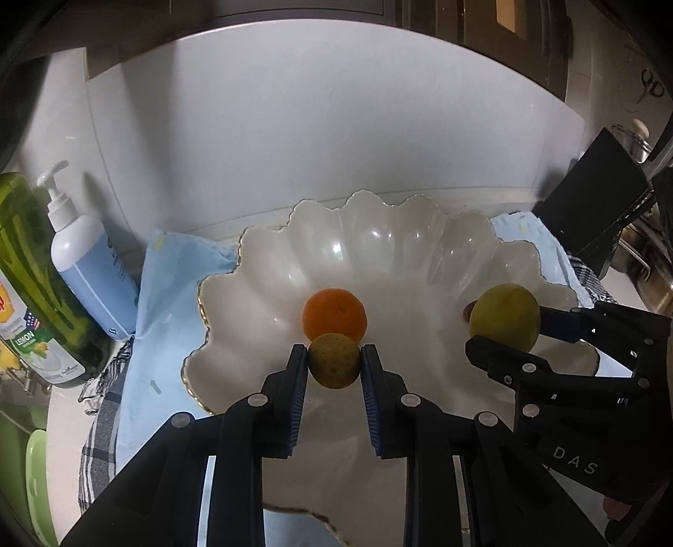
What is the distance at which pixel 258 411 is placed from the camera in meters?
0.070

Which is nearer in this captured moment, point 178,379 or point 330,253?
point 178,379

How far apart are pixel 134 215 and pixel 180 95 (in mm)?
122

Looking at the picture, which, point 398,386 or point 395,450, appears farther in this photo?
point 398,386

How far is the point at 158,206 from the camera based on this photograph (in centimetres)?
19.7

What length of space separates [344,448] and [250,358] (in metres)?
0.086

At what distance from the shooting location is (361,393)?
6.71 inches

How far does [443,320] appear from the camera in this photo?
213 millimetres

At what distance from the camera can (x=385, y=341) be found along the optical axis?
20.1 centimetres

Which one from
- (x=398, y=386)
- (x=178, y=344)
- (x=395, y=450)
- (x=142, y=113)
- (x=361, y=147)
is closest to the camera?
(x=395, y=450)

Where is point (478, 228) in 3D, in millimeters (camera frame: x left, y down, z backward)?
(-145, -58, -225)

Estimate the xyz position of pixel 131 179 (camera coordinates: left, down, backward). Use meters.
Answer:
(0.183, -0.097, -0.167)

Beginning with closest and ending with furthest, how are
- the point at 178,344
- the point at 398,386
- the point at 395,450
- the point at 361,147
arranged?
the point at 395,450 → the point at 398,386 → the point at 178,344 → the point at 361,147

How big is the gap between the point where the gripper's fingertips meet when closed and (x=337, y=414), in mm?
59

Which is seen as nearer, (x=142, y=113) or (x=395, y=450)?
(x=395, y=450)

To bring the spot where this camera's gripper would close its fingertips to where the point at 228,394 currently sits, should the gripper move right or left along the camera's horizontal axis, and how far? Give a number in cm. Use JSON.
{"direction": "left", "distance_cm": 5.8}

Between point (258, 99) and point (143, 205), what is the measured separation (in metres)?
0.143

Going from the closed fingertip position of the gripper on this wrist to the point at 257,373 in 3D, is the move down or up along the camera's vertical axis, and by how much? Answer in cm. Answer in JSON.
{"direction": "down", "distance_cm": 2.3}

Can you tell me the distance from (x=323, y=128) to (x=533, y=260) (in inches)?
8.96

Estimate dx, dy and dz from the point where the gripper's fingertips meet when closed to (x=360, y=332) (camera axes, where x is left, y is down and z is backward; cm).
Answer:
(-2.0, -0.1, -5.5)

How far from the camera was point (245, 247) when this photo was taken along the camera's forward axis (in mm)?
194

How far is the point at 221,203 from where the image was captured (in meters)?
0.223

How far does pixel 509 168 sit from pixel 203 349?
43.9 cm

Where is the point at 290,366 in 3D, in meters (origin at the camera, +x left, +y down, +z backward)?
(0.017, 0.032, -0.099)

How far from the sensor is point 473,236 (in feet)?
0.750

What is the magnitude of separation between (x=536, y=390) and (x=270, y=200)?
253 mm

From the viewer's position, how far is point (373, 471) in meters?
0.123
